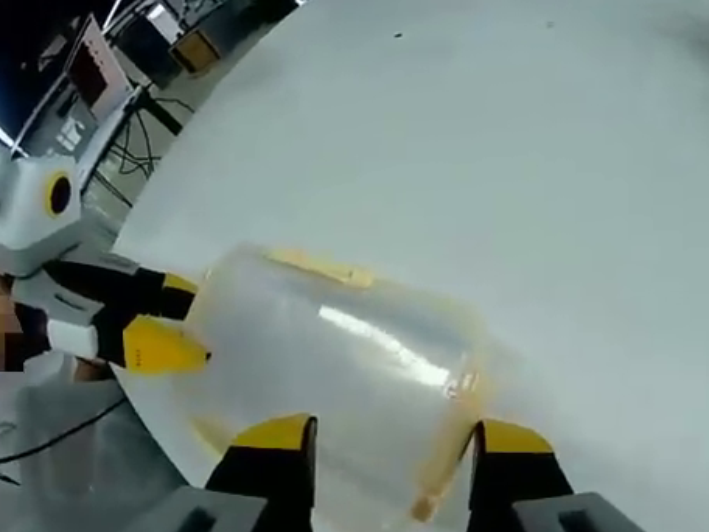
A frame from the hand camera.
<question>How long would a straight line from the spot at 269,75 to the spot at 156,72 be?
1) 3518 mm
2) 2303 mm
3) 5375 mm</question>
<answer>3</answer>
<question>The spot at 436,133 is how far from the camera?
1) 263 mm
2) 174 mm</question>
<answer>1</answer>
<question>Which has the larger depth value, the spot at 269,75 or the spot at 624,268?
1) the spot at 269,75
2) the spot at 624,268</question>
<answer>1</answer>
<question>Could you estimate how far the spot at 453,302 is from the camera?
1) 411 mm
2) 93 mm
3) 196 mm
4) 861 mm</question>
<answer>3</answer>
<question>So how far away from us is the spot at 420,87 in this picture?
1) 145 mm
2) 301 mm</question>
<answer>2</answer>
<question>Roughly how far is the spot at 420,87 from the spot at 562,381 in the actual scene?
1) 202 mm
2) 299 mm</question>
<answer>2</answer>
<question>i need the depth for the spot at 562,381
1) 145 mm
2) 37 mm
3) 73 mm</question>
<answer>1</answer>
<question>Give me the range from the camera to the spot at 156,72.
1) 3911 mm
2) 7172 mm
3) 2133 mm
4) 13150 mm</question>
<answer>1</answer>
